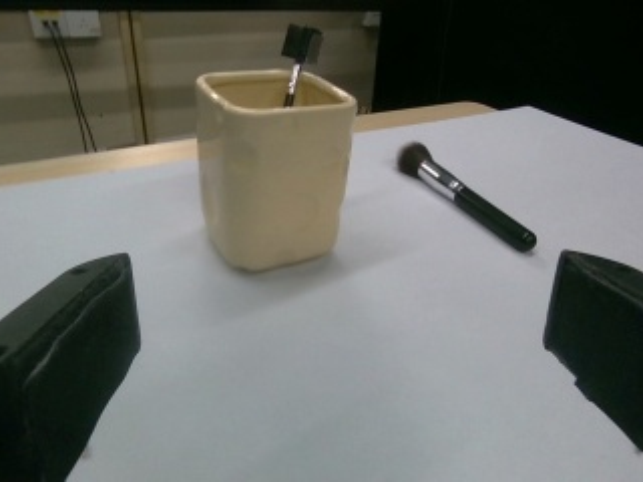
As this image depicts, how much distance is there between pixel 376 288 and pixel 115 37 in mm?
1324

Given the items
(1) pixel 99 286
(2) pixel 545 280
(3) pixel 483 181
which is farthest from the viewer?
(3) pixel 483 181

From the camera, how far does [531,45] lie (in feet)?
3.867

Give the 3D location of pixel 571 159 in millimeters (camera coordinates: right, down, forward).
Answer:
(283, -92, 509)

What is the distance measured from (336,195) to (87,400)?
8.52 inches

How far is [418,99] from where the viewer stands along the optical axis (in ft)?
5.063

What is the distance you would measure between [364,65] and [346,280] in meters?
1.779

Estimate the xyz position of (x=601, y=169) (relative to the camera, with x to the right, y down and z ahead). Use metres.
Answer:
(0.307, -0.078, 0.494)

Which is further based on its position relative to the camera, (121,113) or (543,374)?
(121,113)

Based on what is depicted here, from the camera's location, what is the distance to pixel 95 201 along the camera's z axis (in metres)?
0.335

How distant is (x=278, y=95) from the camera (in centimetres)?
29.9

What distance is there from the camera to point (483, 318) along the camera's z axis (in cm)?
27.2

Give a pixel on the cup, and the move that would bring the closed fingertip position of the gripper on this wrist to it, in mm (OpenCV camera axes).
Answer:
(276, 179), offset (-29, -42, 130)

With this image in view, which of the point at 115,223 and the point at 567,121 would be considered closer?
the point at 115,223

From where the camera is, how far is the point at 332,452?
18.9cm

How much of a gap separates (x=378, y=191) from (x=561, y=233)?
0.504ft

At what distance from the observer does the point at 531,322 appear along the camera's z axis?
274 millimetres

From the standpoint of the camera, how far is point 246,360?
22.5 centimetres
